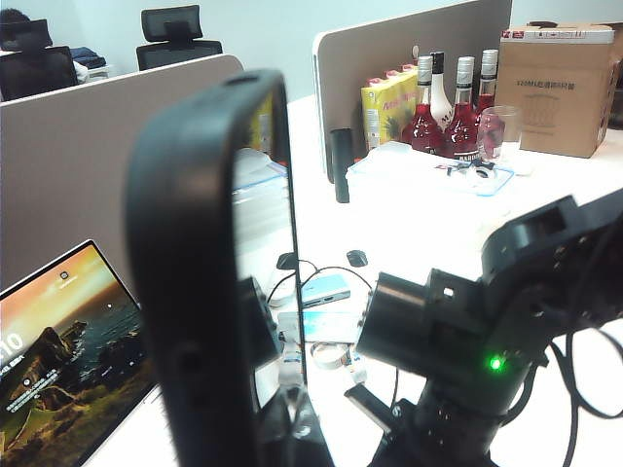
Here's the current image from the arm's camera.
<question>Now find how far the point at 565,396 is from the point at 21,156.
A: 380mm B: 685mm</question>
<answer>B</answer>
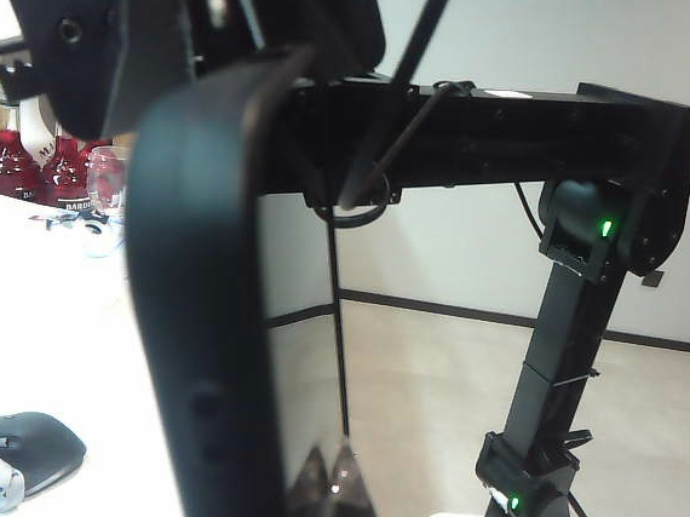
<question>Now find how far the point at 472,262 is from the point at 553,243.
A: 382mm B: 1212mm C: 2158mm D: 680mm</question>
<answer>C</answer>
